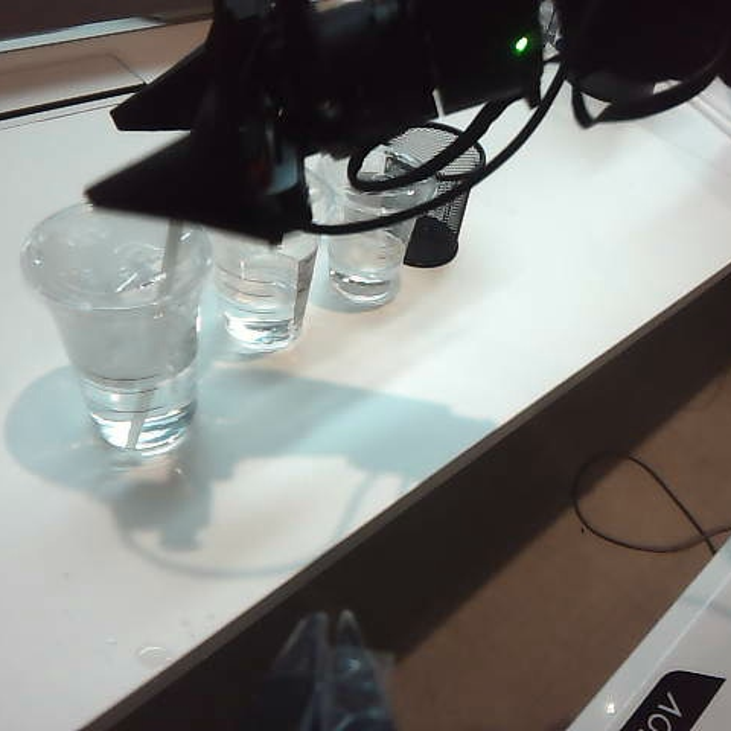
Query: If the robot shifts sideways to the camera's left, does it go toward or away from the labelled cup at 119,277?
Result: toward
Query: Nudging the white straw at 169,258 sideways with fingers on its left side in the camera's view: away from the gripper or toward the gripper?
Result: toward the gripper
